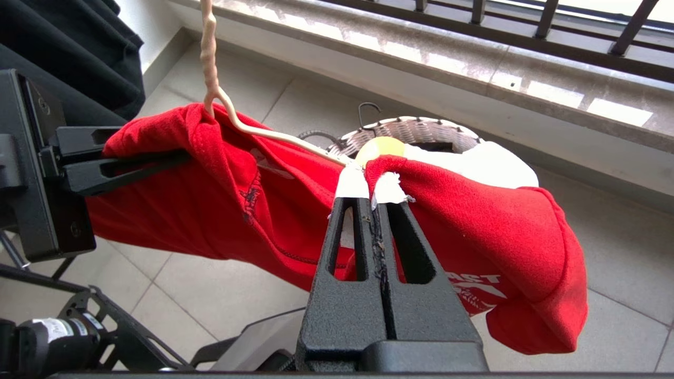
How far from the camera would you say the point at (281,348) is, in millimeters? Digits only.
664
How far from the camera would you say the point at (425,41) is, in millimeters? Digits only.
797
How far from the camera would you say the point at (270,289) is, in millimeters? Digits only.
986
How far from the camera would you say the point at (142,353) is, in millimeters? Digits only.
502
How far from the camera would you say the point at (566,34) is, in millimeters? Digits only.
643
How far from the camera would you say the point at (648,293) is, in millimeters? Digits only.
730
